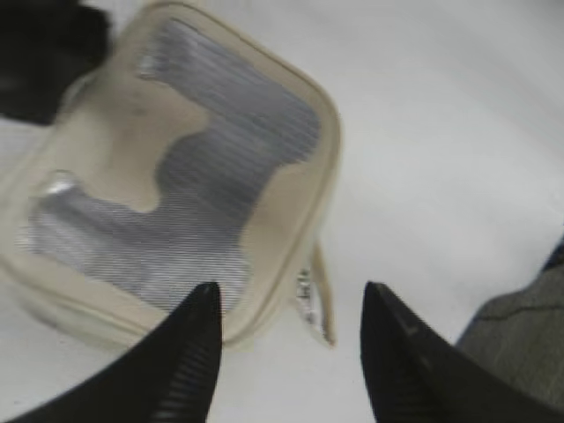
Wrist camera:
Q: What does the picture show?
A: A blurry beige and grey object with rounded corners lies on a pale surface near two dark gripper fingers, with other dark things at the edges.
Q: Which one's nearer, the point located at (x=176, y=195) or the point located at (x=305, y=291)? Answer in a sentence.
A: The closer one is the point located at (x=176, y=195).
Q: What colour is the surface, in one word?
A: White
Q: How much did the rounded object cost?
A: I can't tell its price from a photo.
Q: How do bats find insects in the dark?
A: Many bats use echolocation, making high-pitched calls and listening for the echoes.
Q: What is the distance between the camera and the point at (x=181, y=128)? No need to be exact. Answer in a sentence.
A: It's roughly 24 cm from the lens.
